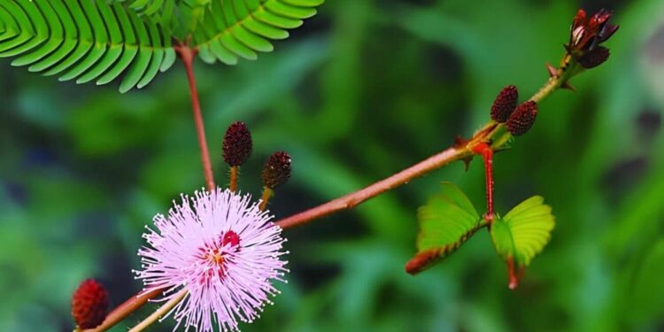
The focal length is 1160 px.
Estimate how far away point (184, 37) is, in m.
0.173
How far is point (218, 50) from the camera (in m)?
0.172
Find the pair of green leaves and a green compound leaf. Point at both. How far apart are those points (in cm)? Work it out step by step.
Pair of green leaves: at (466, 221), depth ≈ 15.0 cm
Green compound leaf: at (443, 227), depth ≈ 14.9 cm
Offset in the image plane ≈ 0.3 cm
Depth offset = 15.0 - 14.9 = 0.1 cm
Straight-line distance = √(offset in the image plane² + depth offset²) = √(0.3² + 0.1²) = 0.3 cm
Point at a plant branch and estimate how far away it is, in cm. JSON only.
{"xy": [433, 161], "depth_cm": 15.7}
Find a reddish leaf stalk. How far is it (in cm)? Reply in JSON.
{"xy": [198, 114], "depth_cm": 17.2}
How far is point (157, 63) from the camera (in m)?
0.166
